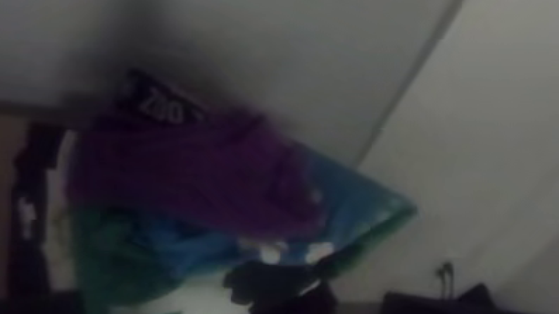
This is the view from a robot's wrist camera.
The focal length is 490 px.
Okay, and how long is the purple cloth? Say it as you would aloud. Eight inches
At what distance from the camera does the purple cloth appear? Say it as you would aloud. Fifteen inches
